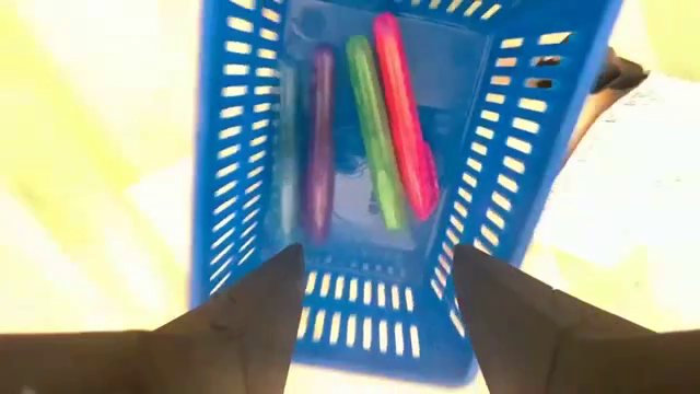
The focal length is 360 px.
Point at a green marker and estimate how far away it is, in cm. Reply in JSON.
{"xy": [372, 130], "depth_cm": 15.8}
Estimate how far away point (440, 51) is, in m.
0.151
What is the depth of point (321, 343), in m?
0.146
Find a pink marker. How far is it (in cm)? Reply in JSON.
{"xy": [405, 120], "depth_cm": 15.3}
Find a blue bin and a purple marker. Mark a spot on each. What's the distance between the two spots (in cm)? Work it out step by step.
Blue bin: pixel (514, 130), depth ≈ 12.9 cm
Purple marker: pixel (318, 142), depth ≈ 16.0 cm
Offset in the image plane ≈ 7.4 cm
Depth offset = 16.0 - 12.9 = 3.1 cm
Distance = sqrt(offset in the image plane^2 + depth offset^2) = sqrt(7.4^2 + 3.1^2) = 8.0 cm
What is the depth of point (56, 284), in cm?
19.8
